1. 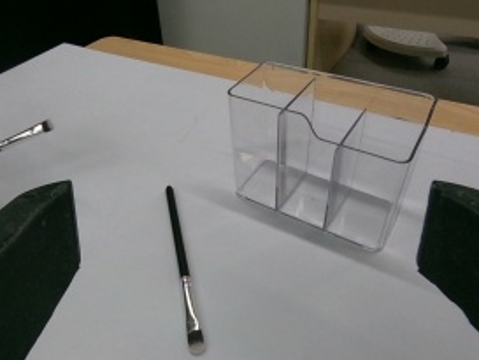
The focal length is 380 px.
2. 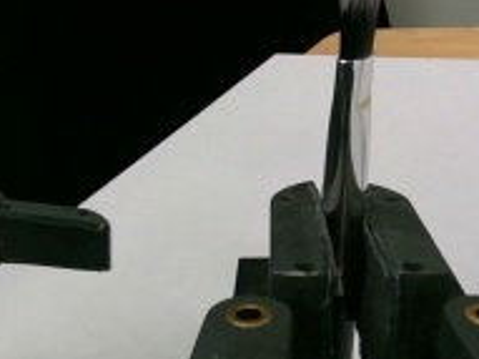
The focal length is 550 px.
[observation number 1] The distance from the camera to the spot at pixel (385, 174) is 9.4 inches.
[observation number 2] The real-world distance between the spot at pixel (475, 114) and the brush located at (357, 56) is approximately 12.8 inches.
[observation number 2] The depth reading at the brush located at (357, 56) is 3.4 inches.
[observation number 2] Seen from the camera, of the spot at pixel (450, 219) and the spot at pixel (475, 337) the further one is the spot at pixel (450, 219).
